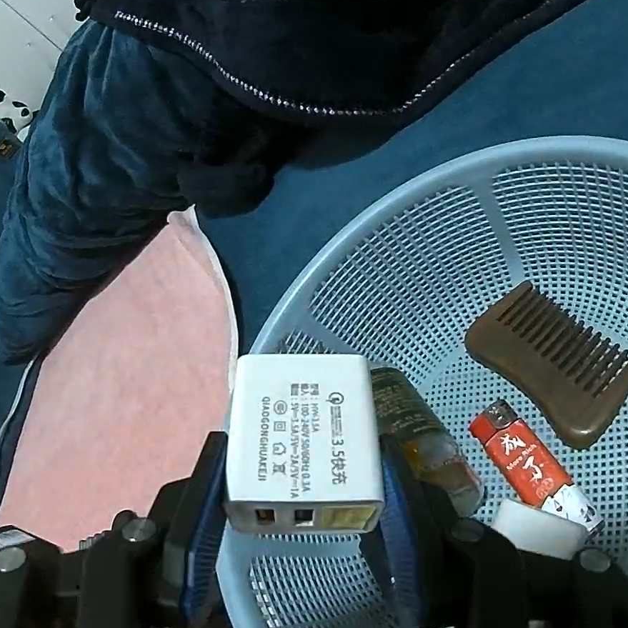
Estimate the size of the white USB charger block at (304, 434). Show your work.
True size ≈ 4.9 cm
Edge pixels: (304, 354), (304, 533)
Apparent size = 533 - 354 = 179 px
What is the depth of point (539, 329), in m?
0.200
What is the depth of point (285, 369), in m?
0.121
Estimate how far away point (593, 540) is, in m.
0.140
